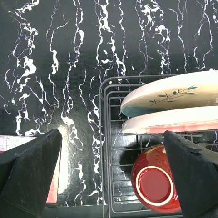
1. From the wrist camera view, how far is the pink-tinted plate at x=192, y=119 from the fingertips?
about 90 millimeters
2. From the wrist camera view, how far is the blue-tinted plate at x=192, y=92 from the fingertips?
about 141 millimeters
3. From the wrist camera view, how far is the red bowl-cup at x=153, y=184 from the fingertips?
about 165 millimeters
